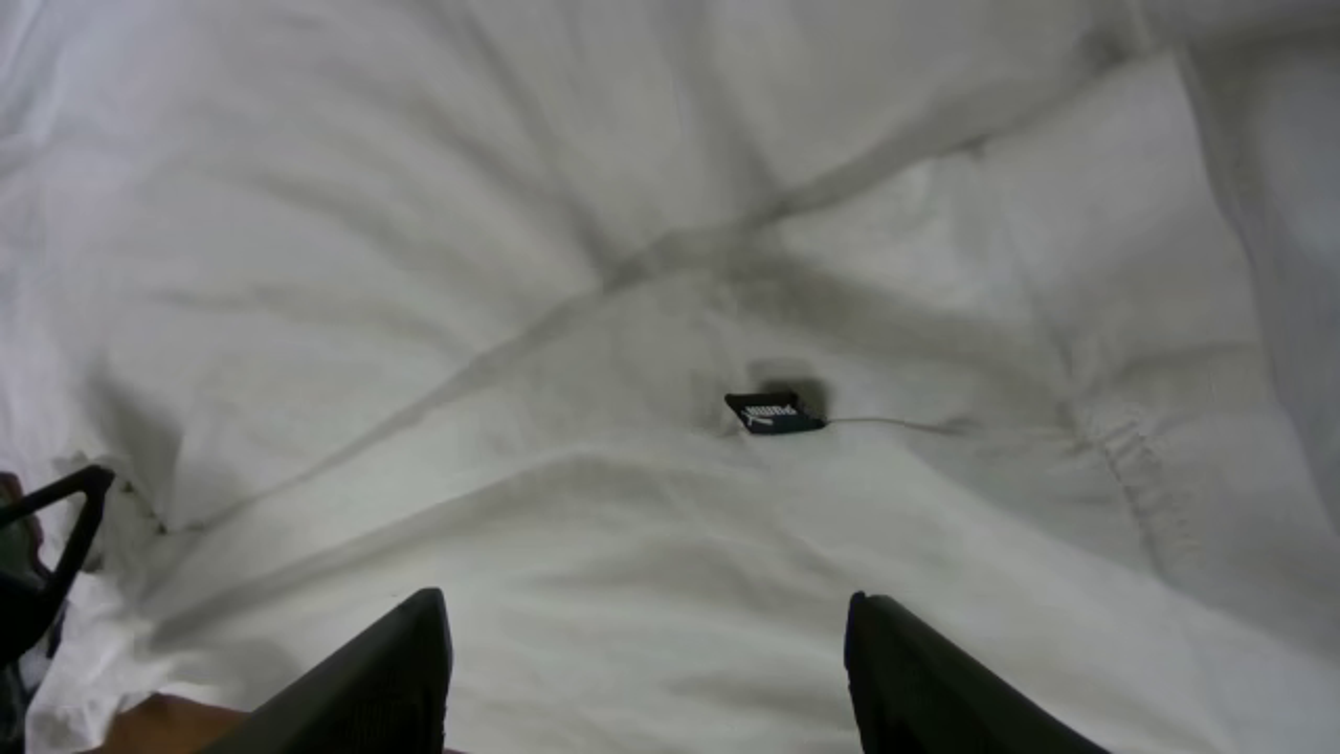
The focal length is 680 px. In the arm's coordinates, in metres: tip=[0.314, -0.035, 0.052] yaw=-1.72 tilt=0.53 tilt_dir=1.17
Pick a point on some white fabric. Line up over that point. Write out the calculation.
White fabric: at (421, 237)
Where the gripper would land: (809, 461)
Error right in the image ≈ -0.117 m
Error up in the image ≈ 0.042 m
Image right, in the arm's axes = (cos(yaw), sin(yaw)) = (cos(-1.72), sin(-1.72)) = (-0.149, -0.989)
Image up, in the arm's axes = (-sin(yaw), cos(yaw)) = (0.989, -0.149)
Move = error right × image right + error up × image up = -0.117 × (-0.149, -0.989) + 0.042 × (0.989, -0.149) = (0.059, 0.109) m
New position = tip + move = (0.314, -0.035) + (0.059, 0.109) = (0.373, 0.074) m
Distance to move = √(0.059² + 0.109²) = 0.124 m
Lined up to begin with (within 0.02 m)? 0.124 ≥ 0.02, so no
